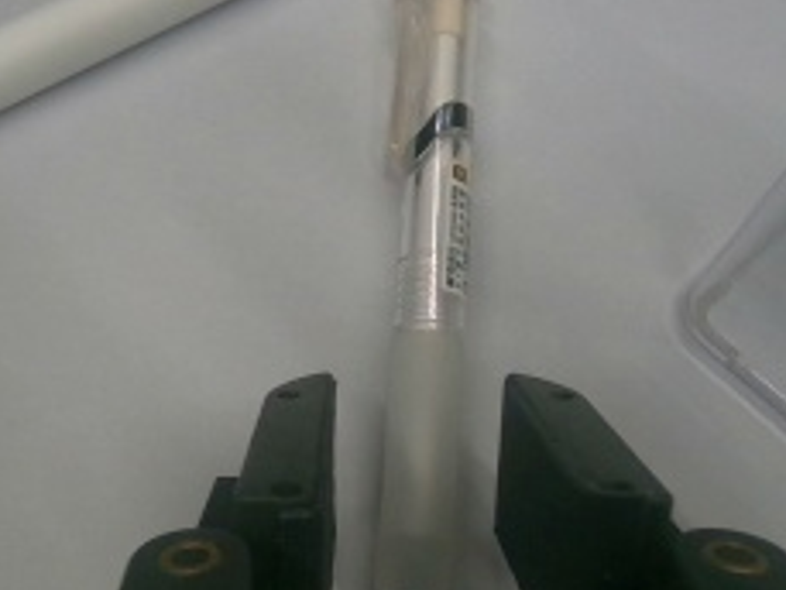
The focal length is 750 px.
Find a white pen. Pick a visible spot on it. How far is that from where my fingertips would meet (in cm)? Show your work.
Where the fingertips would meet: at (398, 431), depth ≈ 11.2 cm
White pen: at (417, 533), depth ≈ 10.7 cm
Ahead = object depth − fingertip depth = 10.7 − 11.2 = -0.5 cm
Right of the fingertips ≈ 0.2 cm
Down from the fingertips ≈ 1.4 cm
Distance = √(ahead² + right² + down²) = √((-0.5)² + 0.2² + 1.4²) = 1.5 cm
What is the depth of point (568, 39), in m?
0.143
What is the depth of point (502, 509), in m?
0.111
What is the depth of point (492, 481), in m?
0.116
